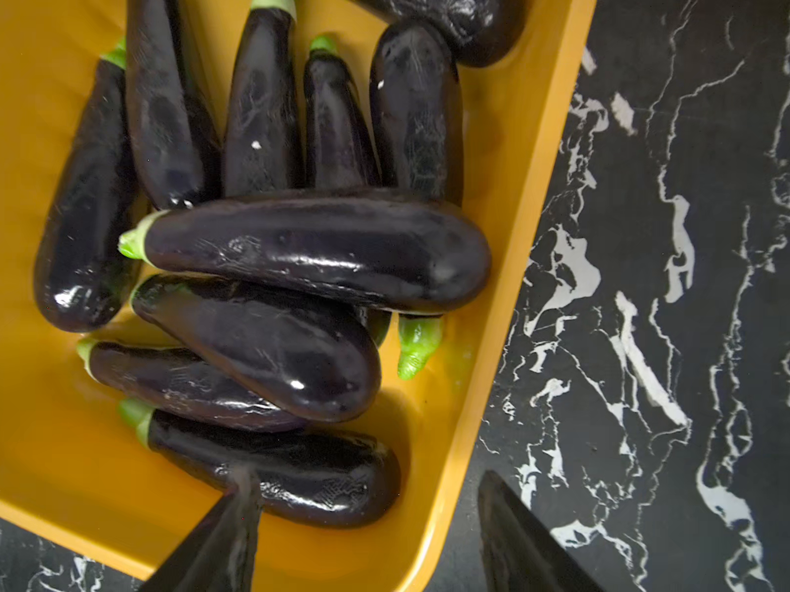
Distance of the yellow tray at pixel (23, 438) from the gripper fingertips?
Answer: ~19.8 cm
If the gripper were to line up with the black eggplant at pixel (329, 479), would it shift left or right?
Answer: Left
distance from fingertips to the dark eggplant at pixel (174, 142)?
Answer: ~17.3 cm
What is the depth gap between the gripper fingertips and the black eggplant at pixel (329, 479), along the approach direction only?
Answer: ~4.4 cm
